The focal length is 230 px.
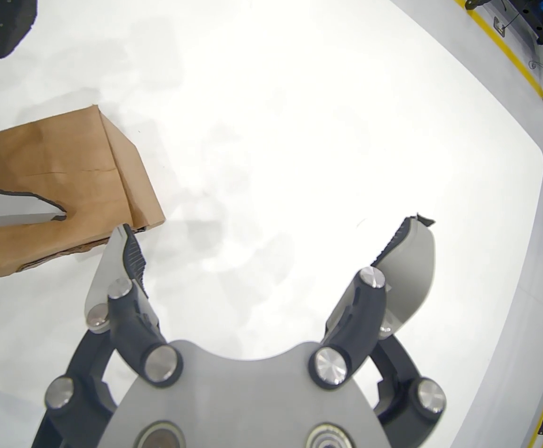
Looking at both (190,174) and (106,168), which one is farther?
(190,174)

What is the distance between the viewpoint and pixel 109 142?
0.403 feet

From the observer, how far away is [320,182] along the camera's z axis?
260 millimetres

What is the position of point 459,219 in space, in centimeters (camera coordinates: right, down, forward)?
(27.4, -0.5, 33.6)

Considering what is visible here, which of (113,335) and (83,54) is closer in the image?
(113,335)

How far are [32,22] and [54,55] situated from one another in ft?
0.288

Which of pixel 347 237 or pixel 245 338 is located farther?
pixel 347 237

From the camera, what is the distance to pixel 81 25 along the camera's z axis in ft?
0.566

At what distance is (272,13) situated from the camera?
0.229 metres

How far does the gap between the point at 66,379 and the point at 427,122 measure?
0.411m

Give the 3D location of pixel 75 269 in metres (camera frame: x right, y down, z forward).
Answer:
(-0.180, 0.043, 0.189)

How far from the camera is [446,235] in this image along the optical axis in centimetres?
32.9

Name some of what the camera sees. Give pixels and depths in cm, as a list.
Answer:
- carton (52, 182): 11.3 cm

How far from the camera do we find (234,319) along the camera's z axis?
0.786ft

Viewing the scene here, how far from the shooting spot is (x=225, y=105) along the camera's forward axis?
22.0 cm

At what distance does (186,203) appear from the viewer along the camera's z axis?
0.707 ft

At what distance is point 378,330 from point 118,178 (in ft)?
0.479

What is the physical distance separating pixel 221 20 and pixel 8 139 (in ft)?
0.724
